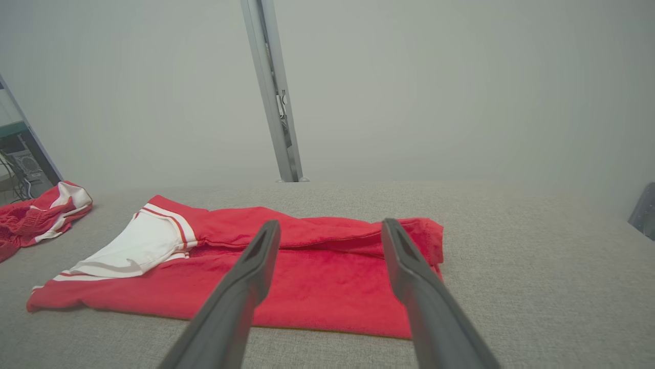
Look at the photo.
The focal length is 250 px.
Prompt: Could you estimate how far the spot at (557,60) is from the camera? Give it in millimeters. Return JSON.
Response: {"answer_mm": 510}

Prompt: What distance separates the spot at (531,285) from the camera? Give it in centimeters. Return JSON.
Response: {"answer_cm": 21.6}

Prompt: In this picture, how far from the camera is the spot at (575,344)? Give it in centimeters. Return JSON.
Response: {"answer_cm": 16.9}

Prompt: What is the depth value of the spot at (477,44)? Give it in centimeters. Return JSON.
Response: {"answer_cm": 53.1}

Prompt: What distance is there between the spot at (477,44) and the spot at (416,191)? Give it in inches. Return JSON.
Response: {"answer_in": 15.6}

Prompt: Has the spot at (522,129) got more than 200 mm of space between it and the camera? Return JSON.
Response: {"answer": true}

